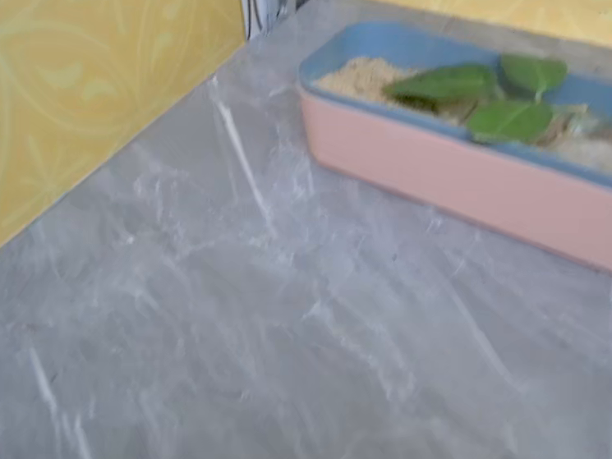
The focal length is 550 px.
the point at (x=320, y=337) camera distance (centimeters) ... 22.9
viewer distance to the pink-and-blue planter tray @ (x=555, y=224) (centimeters) ... 25.0
shallower of the point at (x=256, y=48) and the point at (x=29, y=403) ... point at (x=29, y=403)
the point at (x=551, y=300)/the point at (x=34, y=25) closer to camera ... point at (x=551, y=300)
distance camera to the point at (x=246, y=383) (centimeters) ... 21.4
the point at (x=200, y=320) depth value (centimeters) ... 23.7
